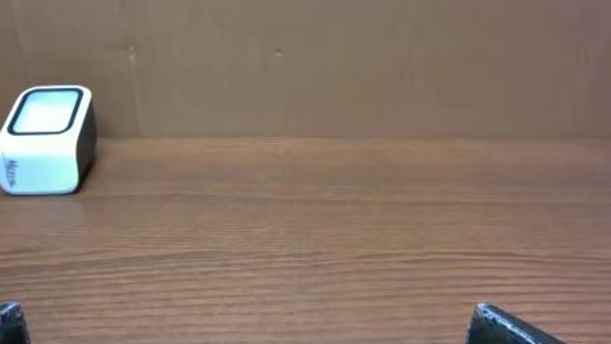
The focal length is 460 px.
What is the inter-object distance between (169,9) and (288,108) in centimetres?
20.2

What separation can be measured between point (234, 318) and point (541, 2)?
1.740ft

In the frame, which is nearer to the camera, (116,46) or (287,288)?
(287,288)

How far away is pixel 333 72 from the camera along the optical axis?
60.6 cm

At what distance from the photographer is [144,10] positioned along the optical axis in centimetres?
54.6

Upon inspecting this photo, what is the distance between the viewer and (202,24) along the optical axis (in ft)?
1.843

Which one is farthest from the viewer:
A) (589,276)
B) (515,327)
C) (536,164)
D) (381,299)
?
(536,164)

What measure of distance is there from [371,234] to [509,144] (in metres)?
0.308

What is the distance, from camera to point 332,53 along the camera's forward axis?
1.952 ft

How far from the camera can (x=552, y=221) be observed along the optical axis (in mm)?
482

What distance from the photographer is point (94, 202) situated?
46.3 centimetres

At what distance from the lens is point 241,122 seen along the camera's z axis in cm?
62.6

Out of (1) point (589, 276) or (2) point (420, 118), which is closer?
(1) point (589, 276)

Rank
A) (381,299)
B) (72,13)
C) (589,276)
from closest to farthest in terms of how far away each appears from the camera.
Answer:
(381,299) → (589,276) → (72,13)

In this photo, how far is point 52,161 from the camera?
1.478ft

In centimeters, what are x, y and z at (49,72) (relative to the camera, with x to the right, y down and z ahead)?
(-34.5, -13.5, 56.9)

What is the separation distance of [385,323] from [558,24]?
0.471 m

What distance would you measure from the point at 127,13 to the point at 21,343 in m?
0.543

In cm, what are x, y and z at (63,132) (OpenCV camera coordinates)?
(-26.3, -4.3, 46.2)

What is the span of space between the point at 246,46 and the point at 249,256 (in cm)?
29.9

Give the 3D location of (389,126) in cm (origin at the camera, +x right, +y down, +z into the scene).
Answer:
(11.3, -6.3, 64.9)

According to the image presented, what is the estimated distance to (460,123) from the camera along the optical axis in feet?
2.154
